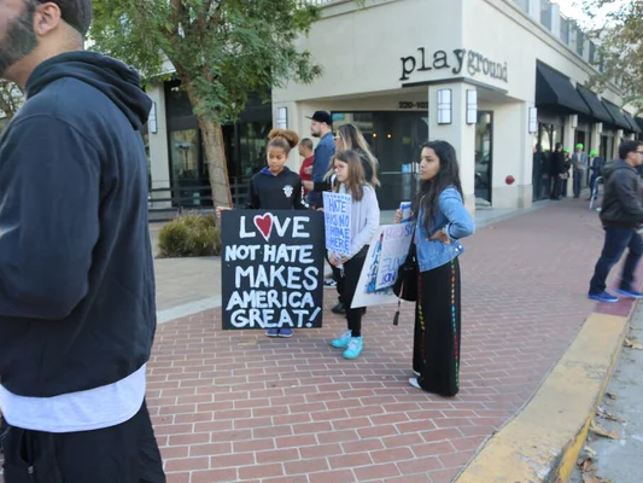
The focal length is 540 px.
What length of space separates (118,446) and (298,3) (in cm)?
1180

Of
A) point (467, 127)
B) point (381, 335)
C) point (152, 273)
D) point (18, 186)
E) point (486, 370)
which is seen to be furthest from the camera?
point (467, 127)

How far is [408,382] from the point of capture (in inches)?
158

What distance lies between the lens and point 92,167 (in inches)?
46.2

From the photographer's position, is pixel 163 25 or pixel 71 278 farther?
pixel 163 25

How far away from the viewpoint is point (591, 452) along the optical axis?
3.39 metres

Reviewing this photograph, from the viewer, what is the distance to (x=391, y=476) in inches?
109

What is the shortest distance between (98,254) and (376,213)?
3327 millimetres

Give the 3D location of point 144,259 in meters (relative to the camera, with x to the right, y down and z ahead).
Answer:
(-0.48, 0.05, 1.44)

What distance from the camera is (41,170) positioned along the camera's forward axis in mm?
1111

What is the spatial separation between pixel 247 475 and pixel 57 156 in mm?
2190

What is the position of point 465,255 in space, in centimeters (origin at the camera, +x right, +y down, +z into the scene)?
(248, 24, 937)

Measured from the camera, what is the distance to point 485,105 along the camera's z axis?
16.5 meters

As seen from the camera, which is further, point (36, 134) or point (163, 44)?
point (163, 44)

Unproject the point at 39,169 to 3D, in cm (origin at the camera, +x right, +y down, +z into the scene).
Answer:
(-58, -15, 111)

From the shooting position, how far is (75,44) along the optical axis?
1.38m

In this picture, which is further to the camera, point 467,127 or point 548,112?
point 548,112

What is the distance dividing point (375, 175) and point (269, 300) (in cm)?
145

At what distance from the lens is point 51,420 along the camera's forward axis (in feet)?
4.35

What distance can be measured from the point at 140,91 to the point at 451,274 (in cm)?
271

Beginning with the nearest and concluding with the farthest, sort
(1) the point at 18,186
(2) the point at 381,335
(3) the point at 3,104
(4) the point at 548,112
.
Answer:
(1) the point at 18,186 < (2) the point at 381,335 < (3) the point at 3,104 < (4) the point at 548,112

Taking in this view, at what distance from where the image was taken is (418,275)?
387 centimetres

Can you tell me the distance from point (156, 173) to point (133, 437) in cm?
1872
